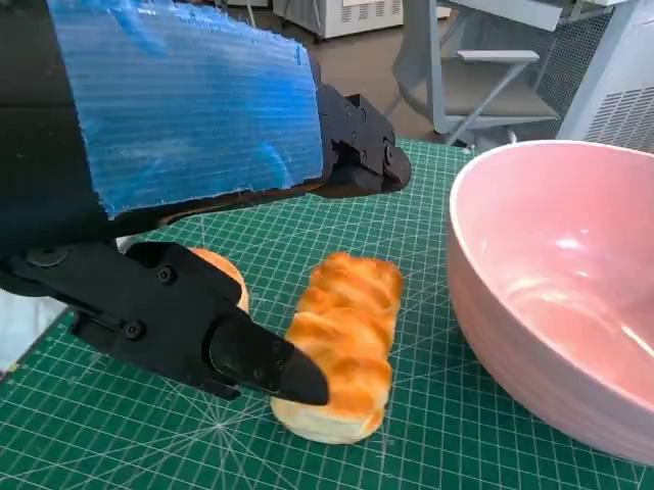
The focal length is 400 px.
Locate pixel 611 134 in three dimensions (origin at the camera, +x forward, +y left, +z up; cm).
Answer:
(156.3, -112.6, 44.7)

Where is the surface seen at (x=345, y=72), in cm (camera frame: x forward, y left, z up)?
(248.1, -12.5, 108.6)

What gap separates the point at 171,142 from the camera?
61 mm

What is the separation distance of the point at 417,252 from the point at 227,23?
0.27 m

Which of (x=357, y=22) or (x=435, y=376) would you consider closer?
(x=435, y=376)

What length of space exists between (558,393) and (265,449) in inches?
5.56

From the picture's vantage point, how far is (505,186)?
0.26m

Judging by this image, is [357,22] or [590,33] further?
[357,22]

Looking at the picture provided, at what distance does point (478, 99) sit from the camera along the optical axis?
116.0 cm

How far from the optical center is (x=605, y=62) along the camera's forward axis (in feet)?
4.21

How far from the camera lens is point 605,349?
9.98 inches

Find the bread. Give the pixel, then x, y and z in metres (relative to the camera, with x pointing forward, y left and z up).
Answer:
(342, 342), at (0.202, -0.009, -0.048)

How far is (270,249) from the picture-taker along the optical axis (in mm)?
315

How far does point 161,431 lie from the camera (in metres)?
0.21

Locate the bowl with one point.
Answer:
(557, 296)

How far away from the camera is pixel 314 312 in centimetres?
22.1

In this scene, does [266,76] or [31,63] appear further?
[266,76]

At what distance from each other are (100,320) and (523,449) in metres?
0.22

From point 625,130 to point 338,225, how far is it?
1.78 m
